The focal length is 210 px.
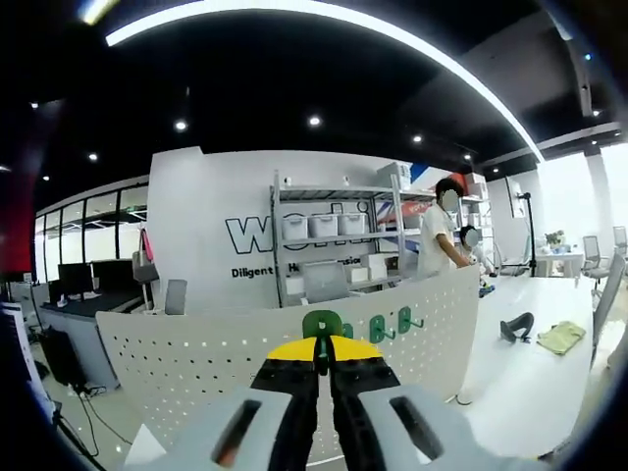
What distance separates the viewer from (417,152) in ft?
10.497

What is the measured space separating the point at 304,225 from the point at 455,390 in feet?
6.545

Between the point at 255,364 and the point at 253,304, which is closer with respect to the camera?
the point at 255,364

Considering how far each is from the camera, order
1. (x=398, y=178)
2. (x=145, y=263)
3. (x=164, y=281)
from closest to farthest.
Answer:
(x=145, y=263)
(x=164, y=281)
(x=398, y=178)

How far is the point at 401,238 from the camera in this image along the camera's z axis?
7.949 feet

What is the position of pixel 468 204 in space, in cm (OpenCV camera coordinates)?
(311.2, -74.8, 346.0)

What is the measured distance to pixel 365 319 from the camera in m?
0.265

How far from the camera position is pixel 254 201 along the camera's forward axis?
8.353 feet

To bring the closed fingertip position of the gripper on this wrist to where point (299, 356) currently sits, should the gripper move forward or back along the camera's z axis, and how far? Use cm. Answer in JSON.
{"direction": "back", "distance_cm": 3.8}

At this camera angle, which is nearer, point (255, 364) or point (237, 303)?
point (255, 364)

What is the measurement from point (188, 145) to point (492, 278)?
12.293ft

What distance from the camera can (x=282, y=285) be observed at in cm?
218.8

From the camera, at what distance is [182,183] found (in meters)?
2.151

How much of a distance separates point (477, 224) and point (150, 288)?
5.357 meters

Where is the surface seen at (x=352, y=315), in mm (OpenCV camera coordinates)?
(44, 99, 259)

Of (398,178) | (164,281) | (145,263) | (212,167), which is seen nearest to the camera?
(145,263)

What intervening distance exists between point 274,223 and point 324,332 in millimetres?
2486

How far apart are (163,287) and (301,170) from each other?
2447mm

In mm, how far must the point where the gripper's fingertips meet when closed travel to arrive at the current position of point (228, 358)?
169

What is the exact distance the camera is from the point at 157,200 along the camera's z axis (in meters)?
2.009

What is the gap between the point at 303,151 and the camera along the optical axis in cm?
279.3

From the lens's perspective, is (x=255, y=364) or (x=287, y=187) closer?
(x=255, y=364)

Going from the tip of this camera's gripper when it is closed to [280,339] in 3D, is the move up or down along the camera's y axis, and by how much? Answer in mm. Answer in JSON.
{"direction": "down", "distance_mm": 70}

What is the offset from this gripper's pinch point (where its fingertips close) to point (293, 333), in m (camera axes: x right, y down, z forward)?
(-0.028, 0.063, 0.110)

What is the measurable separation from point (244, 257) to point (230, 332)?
2.421 metres

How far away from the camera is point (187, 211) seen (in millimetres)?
2190

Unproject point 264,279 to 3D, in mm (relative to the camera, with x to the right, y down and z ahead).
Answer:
(-701, 494, 2558)
